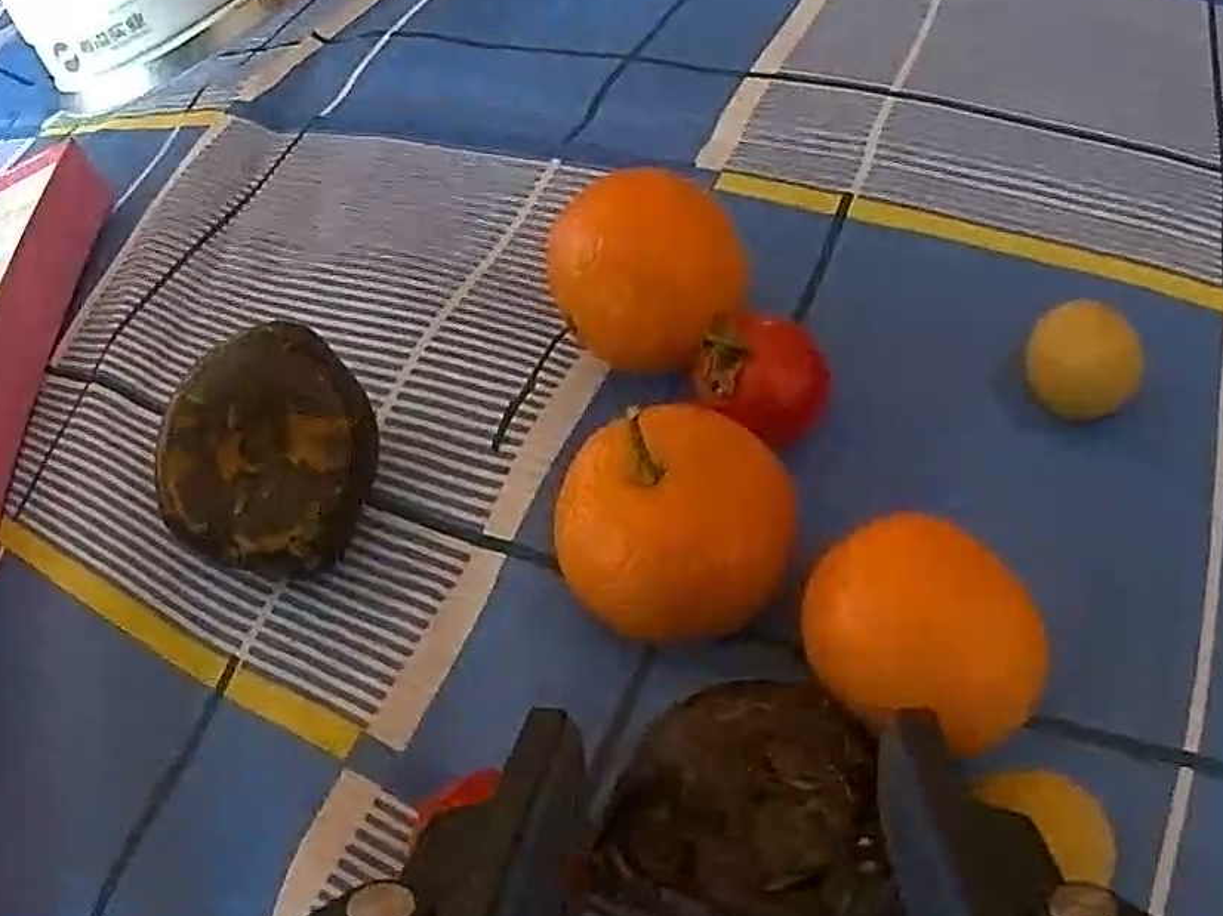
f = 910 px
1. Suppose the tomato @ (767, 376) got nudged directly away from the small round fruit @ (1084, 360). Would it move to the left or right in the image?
Left
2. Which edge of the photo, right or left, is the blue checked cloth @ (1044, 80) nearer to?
Right
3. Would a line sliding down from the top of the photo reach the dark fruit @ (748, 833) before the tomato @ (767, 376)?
No
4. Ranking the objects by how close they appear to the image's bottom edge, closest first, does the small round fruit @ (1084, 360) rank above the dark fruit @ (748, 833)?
No
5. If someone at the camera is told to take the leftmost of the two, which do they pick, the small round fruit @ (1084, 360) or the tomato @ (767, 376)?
The tomato
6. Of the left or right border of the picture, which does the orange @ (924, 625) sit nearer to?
Right
